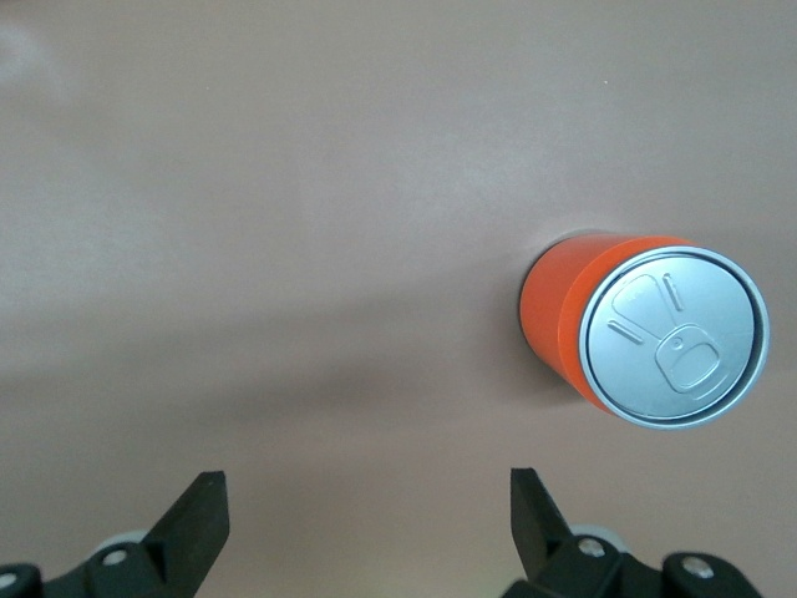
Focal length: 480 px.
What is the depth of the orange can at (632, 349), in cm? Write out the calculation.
Actual size ≈ 16.4 cm
Edge pixels: (605, 410), (681, 239)
Apparent size = sqrt((681 - 605)^2 + (410 - 239)^2) = 187 px
Distance from the camera = focal length * actual size / apparent size = 480 * 16.4 / 187 = 42.1 cm
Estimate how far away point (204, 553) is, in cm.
13.2
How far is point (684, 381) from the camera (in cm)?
42.9
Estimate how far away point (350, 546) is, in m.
0.685
